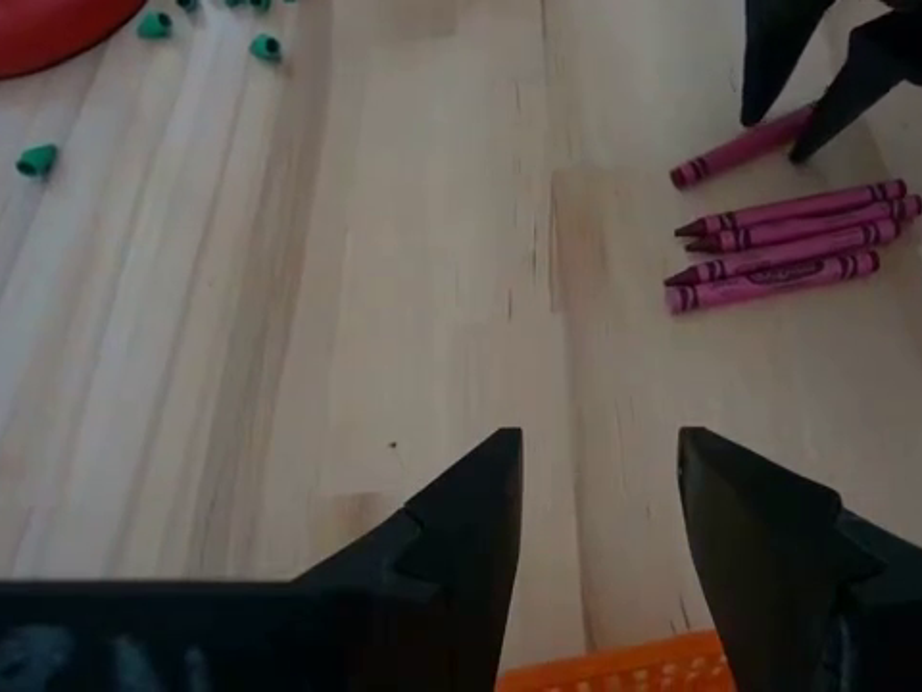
### Quick question: does the thin magenta-pink wax crayon @ [817, 271] need to move left to line up with the motionless gripper?
A) Yes B) No
A

### Estimate from the photo: is the magenta wax crayon @ [878, 233] within 12 in of the gripper's fingertips in a straight line?
A) No B) Yes
B

